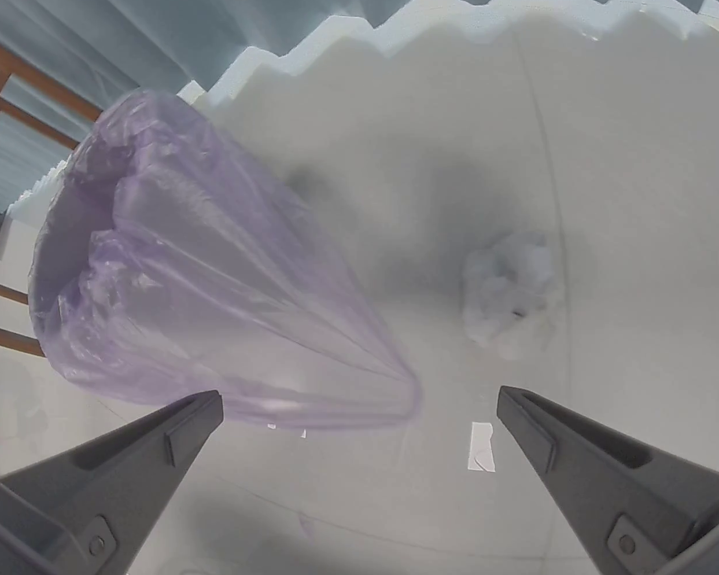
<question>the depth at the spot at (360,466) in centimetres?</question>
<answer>29</answer>
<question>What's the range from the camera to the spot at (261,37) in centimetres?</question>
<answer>44</answer>
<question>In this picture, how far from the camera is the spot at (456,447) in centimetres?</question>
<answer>26</answer>
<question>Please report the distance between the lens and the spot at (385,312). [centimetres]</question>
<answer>32</answer>
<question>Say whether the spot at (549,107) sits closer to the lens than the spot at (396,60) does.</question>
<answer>Yes</answer>
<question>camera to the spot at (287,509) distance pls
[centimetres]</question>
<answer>31</answer>
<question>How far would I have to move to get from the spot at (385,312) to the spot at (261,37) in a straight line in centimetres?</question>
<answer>56</answer>
